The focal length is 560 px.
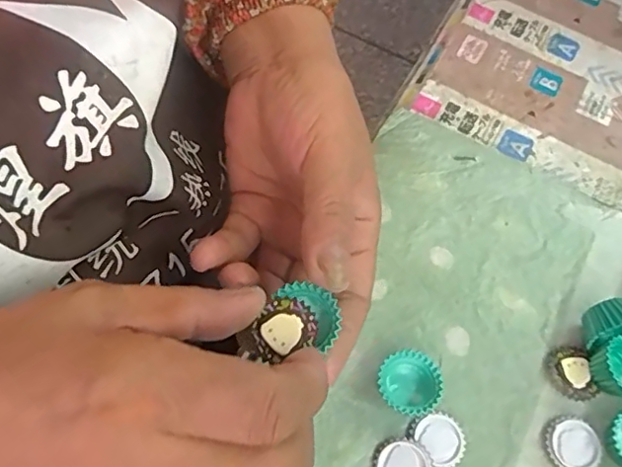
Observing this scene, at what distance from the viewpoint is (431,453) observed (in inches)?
10.98

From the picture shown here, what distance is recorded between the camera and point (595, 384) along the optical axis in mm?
299

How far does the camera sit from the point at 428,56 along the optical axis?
0.397 meters

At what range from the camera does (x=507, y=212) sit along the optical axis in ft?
1.129

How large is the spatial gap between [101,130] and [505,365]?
0.235 meters

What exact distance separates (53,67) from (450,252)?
22.6cm

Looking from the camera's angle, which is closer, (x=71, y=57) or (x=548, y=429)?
(x=71, y=57)

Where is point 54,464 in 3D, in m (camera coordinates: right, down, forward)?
(-0.073, 0.066, 0.160)

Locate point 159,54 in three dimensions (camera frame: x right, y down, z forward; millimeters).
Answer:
(-66, -78, 247)

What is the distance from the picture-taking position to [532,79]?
390 millimetres

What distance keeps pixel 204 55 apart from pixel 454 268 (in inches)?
7.40

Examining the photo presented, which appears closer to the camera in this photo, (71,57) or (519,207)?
(71,57)

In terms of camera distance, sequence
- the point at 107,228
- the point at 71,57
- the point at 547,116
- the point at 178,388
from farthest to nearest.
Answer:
1. the point at 547,116
2. the point at 107,228
3. the point at 71,57
4. the point at 178,388

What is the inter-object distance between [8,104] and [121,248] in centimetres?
9.0

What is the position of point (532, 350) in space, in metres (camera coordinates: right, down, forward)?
(0.122, 0.065, 0.310)

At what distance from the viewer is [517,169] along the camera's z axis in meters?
0.354

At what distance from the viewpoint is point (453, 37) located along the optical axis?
0.405 m

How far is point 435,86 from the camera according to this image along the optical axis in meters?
0.380

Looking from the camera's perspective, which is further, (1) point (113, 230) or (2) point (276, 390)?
(1) point (113, 230)

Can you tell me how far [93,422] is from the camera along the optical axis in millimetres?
156

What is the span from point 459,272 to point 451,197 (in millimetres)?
48

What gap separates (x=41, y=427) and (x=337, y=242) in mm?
129

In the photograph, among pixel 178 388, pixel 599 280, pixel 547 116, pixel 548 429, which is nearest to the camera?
pixel 178 388
